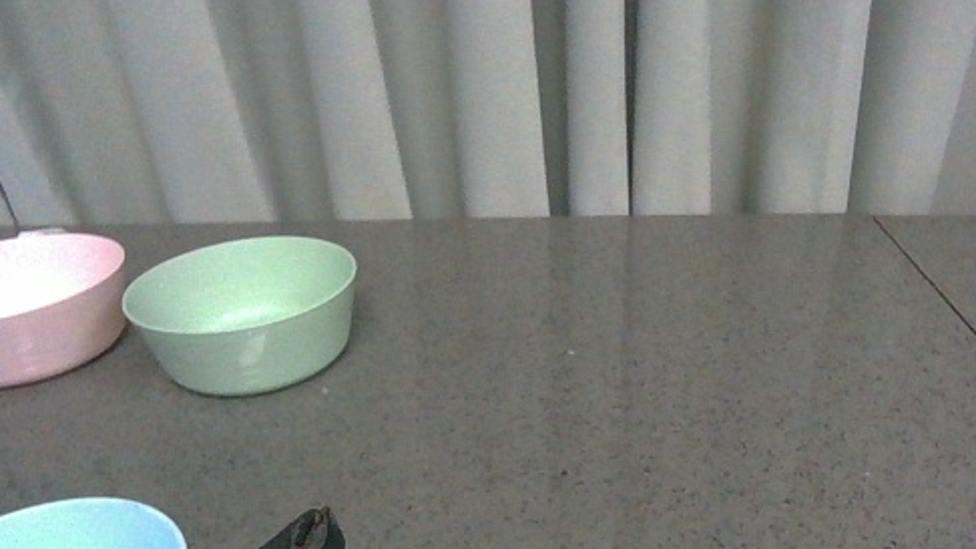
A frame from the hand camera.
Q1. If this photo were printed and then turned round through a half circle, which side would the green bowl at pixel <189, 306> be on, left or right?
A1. right

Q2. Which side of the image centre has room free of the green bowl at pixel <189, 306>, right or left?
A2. right

